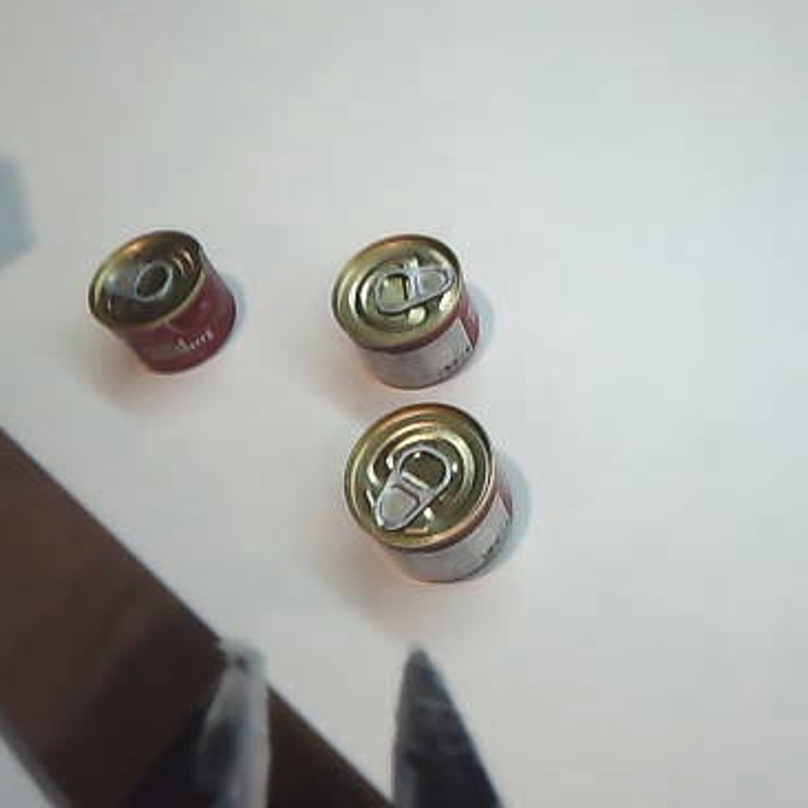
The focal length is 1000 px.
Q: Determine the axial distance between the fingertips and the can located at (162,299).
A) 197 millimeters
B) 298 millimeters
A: B) 298 millimeters
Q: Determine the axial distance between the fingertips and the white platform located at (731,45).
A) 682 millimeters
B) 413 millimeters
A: B) 413 millimeters
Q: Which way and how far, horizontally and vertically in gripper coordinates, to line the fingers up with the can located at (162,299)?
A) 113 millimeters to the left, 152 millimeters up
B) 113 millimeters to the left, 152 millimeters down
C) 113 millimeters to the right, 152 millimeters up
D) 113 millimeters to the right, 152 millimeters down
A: B) 113 millimeters to the left, 152 millimeters down
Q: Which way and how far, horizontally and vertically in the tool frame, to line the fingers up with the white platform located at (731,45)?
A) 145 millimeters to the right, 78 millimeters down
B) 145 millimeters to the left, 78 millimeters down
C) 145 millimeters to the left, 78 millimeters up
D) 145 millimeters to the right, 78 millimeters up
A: A) 145 millimeters to the right, 78 millimeters down
